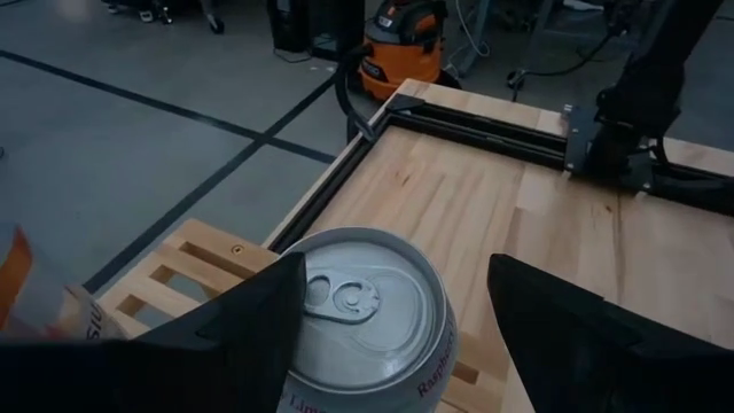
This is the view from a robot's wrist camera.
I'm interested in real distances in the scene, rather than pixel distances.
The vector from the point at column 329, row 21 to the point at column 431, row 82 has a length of 0.9 m.
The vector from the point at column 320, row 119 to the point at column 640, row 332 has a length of 2.3 m.
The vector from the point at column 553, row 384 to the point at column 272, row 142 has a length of 2.1 m.
